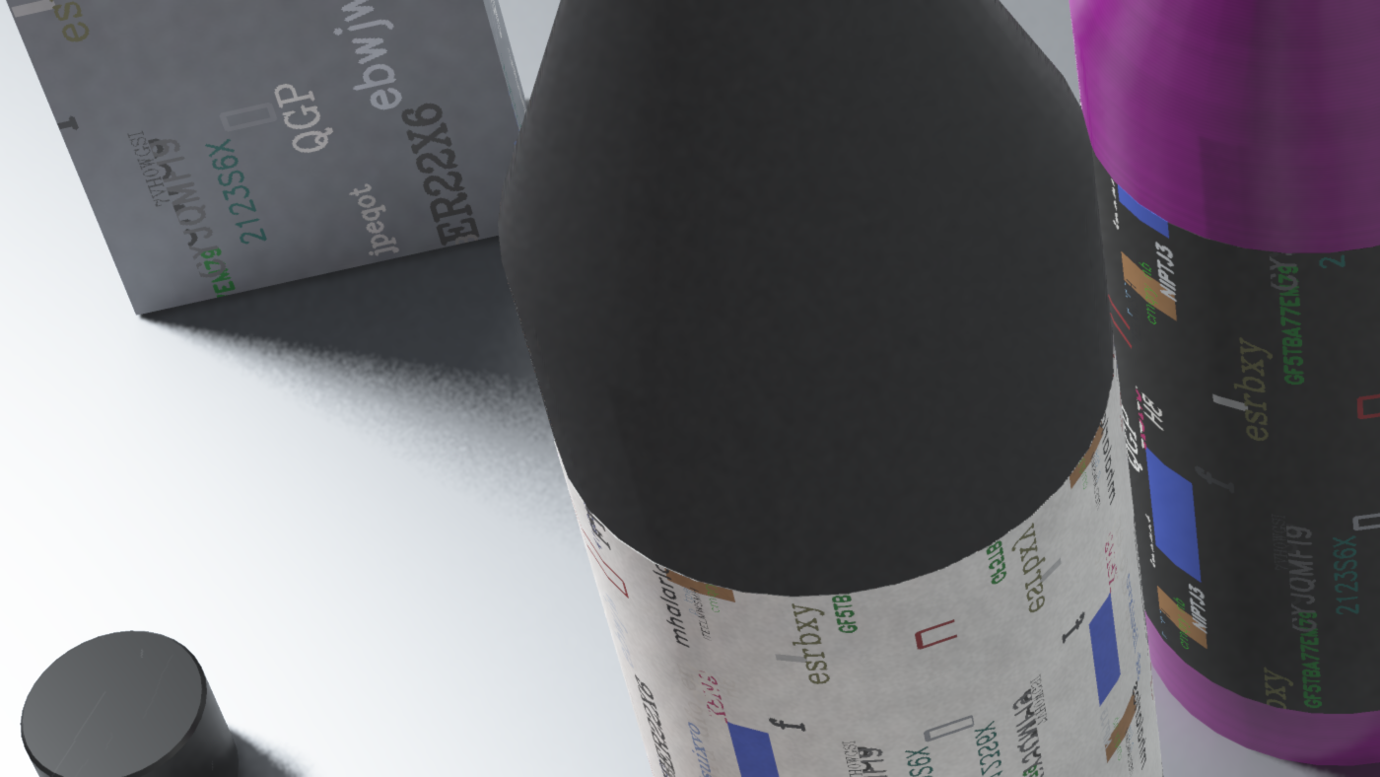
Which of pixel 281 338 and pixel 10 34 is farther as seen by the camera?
pixel 10 34

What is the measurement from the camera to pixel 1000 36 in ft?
1.438

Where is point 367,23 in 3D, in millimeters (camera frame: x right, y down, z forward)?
(-60, -68, 678)

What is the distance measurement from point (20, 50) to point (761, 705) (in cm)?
36.0

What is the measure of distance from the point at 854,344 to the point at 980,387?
2.0 centimetres

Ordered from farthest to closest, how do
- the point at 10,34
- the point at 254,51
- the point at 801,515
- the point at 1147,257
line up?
the point at 10,34 → the point at 254,51 → the point at 1147,257 → the point at 801,515

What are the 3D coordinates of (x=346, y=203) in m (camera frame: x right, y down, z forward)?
(-0.067, -0.036, 0.711)

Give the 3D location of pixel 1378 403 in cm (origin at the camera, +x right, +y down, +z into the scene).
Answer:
(10.3, 0.2, 54.0)

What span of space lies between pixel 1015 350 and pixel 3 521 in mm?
309

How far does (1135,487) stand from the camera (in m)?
0.591

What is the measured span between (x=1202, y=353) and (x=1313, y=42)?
64 mm

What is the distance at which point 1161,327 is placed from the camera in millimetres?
545

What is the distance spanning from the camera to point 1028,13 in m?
0.742

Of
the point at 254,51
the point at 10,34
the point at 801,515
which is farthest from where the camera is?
the point at 10,34

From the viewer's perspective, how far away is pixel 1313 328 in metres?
0.527

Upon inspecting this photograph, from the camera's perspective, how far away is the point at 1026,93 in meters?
0.440

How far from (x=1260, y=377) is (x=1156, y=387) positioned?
0.023m

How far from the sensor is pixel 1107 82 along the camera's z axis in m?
0.515

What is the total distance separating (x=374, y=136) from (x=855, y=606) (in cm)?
26.2

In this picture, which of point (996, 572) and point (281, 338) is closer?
point (996, 572)

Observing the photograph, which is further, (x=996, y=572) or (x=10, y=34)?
(x=10, y=34)

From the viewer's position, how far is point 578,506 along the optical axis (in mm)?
482

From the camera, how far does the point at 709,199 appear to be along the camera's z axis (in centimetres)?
42.3
